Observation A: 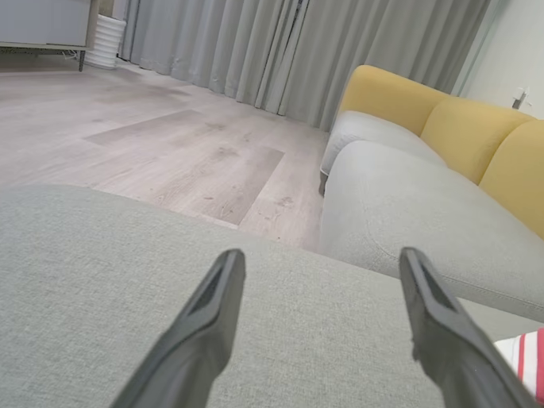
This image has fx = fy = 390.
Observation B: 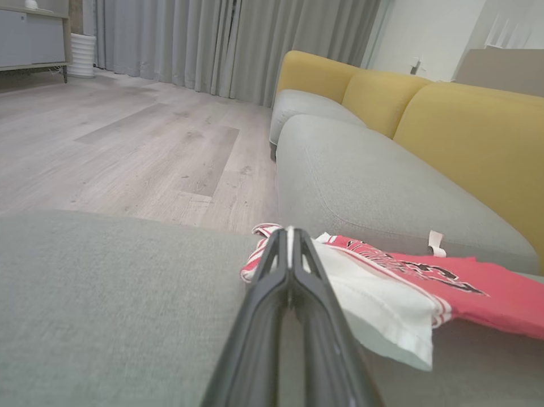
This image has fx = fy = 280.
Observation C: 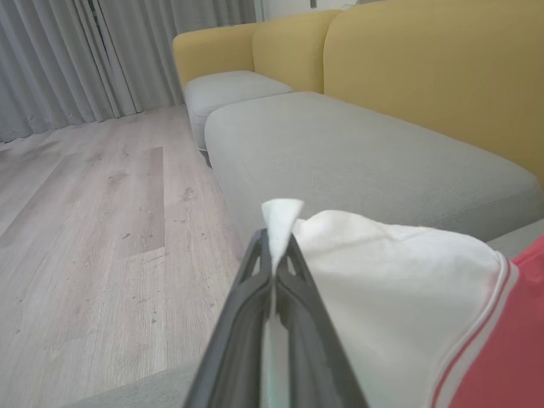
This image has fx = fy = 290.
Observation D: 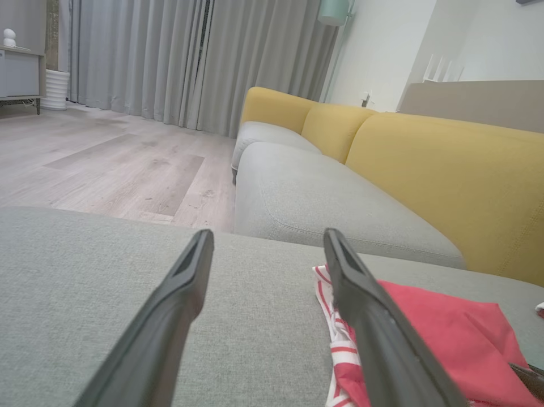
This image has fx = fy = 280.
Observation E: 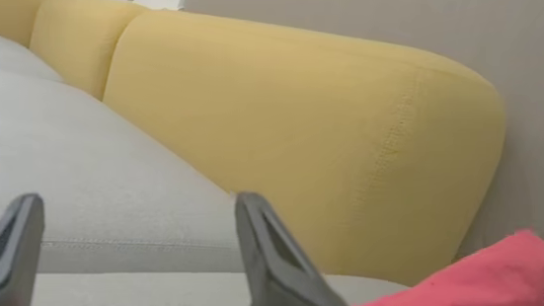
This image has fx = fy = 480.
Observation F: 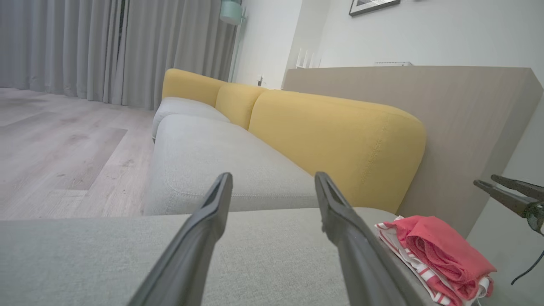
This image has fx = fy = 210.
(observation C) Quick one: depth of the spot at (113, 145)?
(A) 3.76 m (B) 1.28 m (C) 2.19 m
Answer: C
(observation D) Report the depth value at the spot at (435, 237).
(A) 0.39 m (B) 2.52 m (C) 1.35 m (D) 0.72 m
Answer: D
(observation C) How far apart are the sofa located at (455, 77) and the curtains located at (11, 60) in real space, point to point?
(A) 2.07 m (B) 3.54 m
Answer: B
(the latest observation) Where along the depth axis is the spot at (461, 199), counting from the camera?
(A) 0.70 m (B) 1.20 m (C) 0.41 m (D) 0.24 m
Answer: A
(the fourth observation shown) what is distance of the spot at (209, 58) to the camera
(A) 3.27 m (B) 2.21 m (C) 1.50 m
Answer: A
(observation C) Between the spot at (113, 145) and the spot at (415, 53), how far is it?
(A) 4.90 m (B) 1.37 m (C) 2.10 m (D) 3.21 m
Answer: C
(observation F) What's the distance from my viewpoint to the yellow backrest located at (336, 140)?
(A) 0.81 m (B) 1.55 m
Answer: A
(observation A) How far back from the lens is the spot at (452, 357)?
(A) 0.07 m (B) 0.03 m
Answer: A
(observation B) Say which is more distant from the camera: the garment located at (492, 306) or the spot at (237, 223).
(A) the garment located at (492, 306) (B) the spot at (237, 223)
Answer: B
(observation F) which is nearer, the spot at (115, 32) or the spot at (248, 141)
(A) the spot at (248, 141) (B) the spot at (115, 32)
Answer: A
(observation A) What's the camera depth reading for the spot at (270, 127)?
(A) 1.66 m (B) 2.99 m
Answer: B
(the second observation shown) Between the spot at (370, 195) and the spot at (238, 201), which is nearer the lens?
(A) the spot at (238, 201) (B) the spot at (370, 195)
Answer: B
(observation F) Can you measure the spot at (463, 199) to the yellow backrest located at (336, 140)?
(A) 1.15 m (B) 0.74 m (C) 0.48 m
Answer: C
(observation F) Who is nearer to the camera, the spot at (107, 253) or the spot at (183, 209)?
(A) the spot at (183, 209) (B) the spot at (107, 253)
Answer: B
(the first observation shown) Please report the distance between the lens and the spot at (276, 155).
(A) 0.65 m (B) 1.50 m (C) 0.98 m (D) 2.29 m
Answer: D
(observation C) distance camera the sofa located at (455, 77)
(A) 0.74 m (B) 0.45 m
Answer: A
